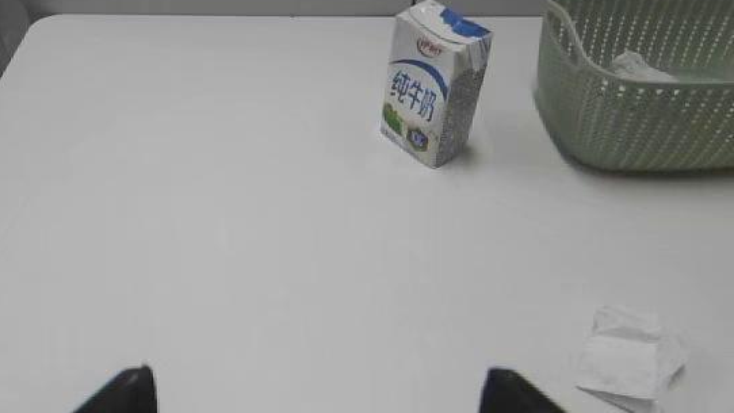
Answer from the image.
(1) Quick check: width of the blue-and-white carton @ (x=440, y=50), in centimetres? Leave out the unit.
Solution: 7.1
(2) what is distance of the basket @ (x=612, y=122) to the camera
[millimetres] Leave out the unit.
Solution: 471
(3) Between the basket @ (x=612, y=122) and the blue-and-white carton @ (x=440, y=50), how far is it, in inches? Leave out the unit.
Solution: 5.2
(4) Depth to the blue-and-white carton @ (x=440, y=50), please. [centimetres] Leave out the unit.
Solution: 46.1
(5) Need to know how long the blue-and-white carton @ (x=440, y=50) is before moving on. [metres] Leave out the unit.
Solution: 0.109
